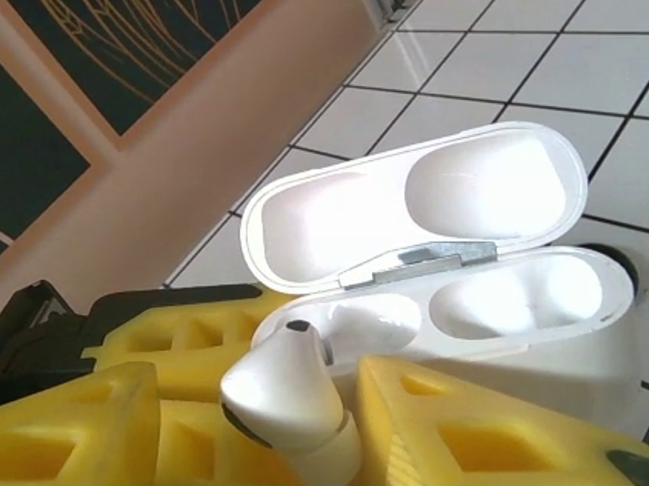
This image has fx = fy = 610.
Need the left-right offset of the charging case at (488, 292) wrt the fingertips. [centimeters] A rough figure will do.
4 centimeters to the right, more or less.
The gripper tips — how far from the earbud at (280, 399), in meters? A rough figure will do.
About 0.01 meters.
